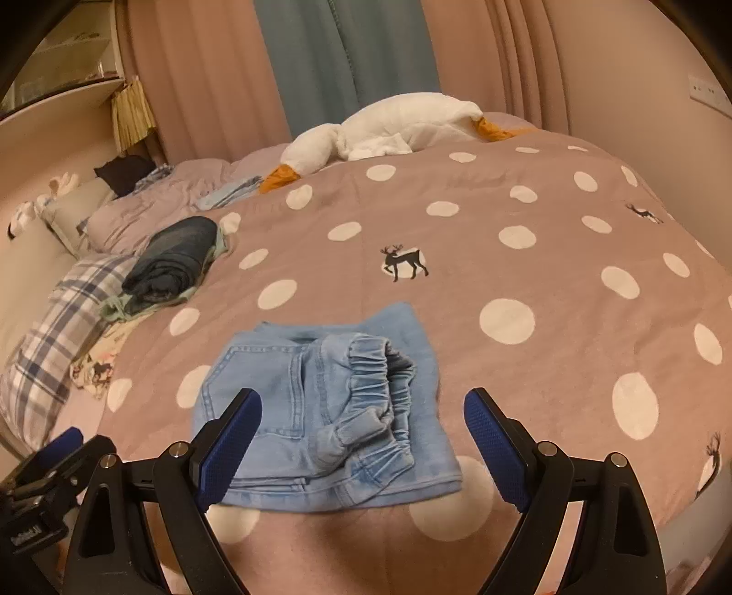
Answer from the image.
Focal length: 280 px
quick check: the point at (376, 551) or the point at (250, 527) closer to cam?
point at (376, 551)

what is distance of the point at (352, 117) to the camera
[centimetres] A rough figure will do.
78

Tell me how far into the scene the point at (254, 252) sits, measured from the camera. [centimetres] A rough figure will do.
58

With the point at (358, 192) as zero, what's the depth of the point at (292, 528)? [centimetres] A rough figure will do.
-41

